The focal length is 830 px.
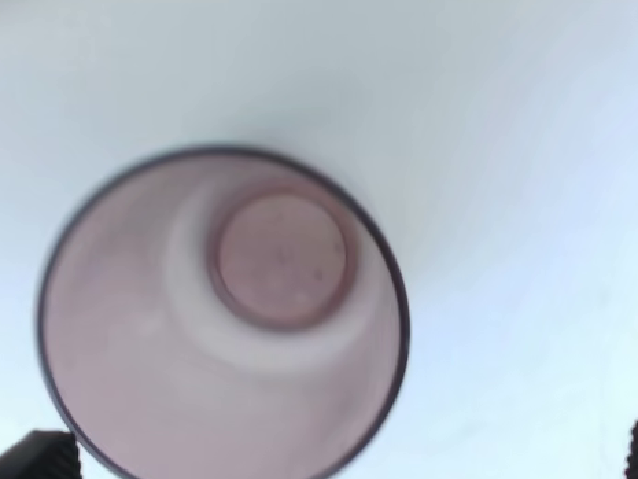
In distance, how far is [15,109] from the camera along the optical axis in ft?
0.819

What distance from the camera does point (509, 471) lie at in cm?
25.6

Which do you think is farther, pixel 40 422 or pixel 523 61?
pixel 40 422

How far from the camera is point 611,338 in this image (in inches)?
9.77

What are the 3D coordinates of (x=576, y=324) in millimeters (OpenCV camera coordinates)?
(77, 25, 248)

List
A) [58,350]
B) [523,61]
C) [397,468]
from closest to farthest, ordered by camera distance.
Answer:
[58,350] → [523,61] → [397,468]

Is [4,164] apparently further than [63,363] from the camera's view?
Yes

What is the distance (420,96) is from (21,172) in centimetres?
12.1

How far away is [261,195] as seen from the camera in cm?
25.1

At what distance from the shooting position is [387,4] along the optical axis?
0.783 ft

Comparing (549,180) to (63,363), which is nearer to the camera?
(63,363)

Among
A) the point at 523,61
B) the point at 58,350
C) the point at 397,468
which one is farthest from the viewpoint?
the point at 397,468

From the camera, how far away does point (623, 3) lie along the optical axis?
0.234m

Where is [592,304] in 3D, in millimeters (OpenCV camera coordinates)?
(81, 19, 247)

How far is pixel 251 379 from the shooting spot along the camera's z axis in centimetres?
24.9

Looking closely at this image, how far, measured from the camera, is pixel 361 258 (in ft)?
0.826

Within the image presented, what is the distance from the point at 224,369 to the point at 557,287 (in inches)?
4.03

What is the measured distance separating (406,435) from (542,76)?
0.377ft

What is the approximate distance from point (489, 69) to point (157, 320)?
0.118 meters

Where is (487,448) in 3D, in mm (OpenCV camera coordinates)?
(52, 64, 256)

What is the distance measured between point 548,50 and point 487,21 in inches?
0.75

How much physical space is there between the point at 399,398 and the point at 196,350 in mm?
64

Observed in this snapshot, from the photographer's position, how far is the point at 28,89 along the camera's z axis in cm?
24.9
